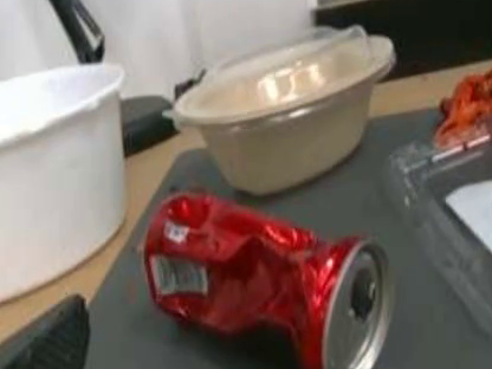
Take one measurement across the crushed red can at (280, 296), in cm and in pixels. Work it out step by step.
True span: about 13.2 cm
Edge pixels: (143, 257), (387, 328)
Span in the image = sqrt((387 - 143)^2 + (328 - 257)^2) = 254 px
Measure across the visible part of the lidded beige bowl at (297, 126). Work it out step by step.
True span: about 11.8 cm
Edge pixels: (271, 51), (315, 178)
Span in the image = sqrt((315 - 271)^2 + (178 - 51)^2) = 134 px
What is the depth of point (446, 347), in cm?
26.5
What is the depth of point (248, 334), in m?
0.30
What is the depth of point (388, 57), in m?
0.48
